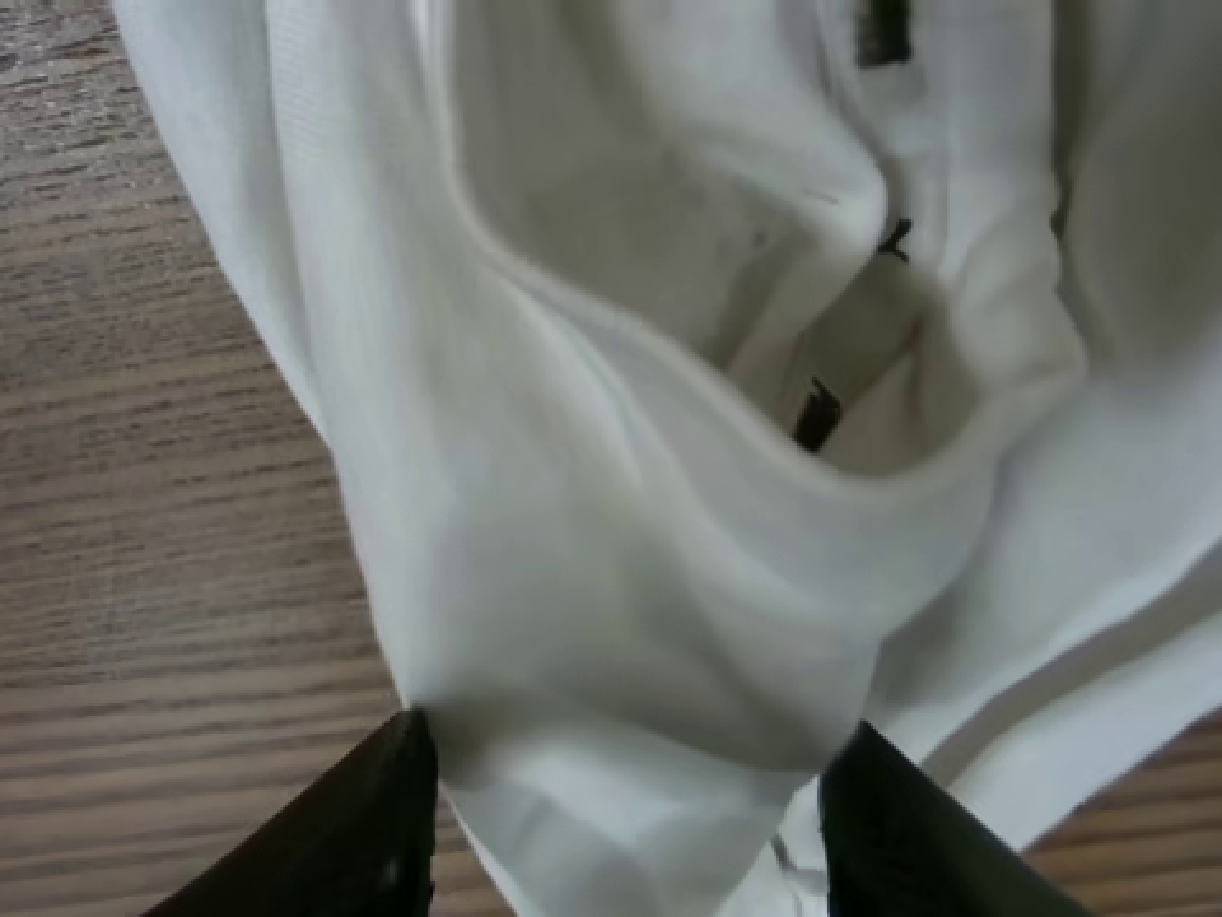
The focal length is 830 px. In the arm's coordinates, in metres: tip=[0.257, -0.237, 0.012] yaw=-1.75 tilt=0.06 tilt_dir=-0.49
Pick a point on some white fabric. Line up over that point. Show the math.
White fabric: pixel (551, 202)
Where the gripper would land: (626, 753)
Gap right in the image: about -0.008 m
Gap up in the image: about 0.061 m
Image right, in the arm's axes = (cos(yaw), sin(yaw)) = (cos(-1.75), sin(-1.75)) = (-0.178, -0.984)
Image up, in the arm's axes = (-sin(yaw), cos(yaw)) = (0.984, -0.178)
Move = gap right * image right + gap up * image up = -0.008 * (-0.178, -0.984) + 0.061 * (0.984, -0.178) = (0.061, -0.003) m
Target = tip + move = (0.257, -0.237) + (0.061, -0.003) = (0.318, -0.240) m
Length of the move = sqrt(0.061^2 + (-0.003)^2) = 0.061 m
Lined up before the move (within 0.02 m)? 0.061 >= 0.02, so no
